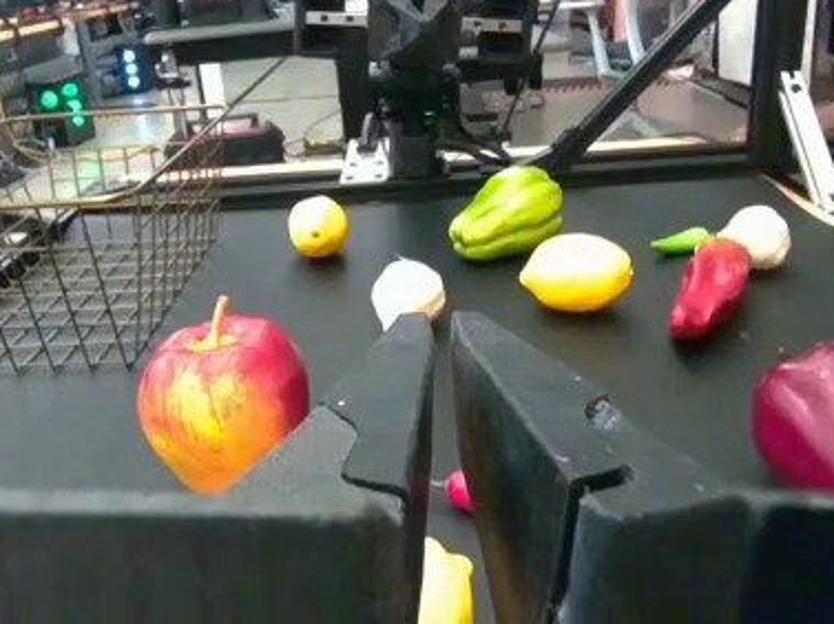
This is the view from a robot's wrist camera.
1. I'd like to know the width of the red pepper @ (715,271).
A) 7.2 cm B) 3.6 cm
B) 3.6 cm
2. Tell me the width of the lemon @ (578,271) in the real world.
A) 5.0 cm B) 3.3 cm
A) 5.0 cm
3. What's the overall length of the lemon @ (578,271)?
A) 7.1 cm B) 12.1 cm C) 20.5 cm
A) 7.1 cm
